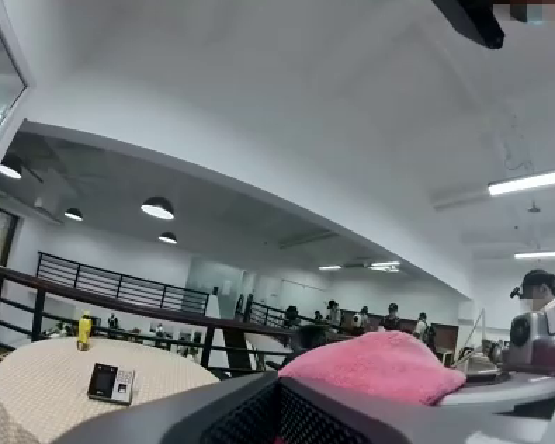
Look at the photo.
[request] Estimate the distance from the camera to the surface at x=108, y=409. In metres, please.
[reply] 0.45 m from the camera.
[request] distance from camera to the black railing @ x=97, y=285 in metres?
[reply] About 5.90 m from the camera.
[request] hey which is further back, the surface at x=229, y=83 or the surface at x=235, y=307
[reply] The farther one is the surface at x=235, y=307.
